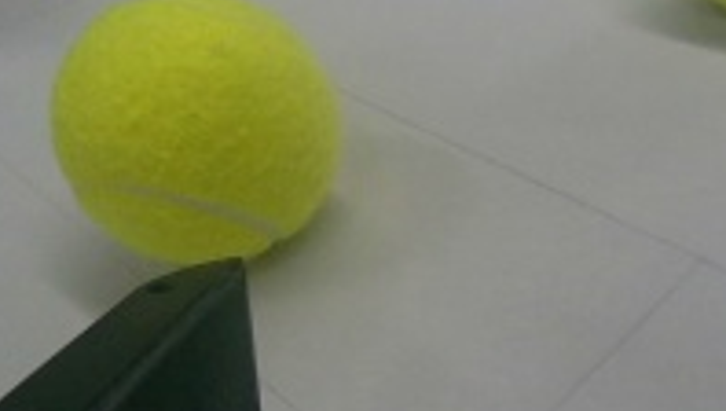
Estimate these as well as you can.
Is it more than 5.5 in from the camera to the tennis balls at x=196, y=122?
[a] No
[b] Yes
b
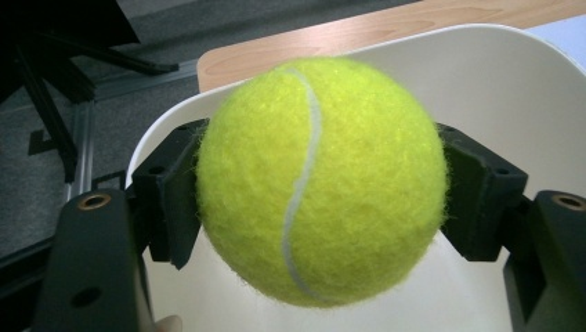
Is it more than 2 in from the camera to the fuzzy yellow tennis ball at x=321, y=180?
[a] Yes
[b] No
a
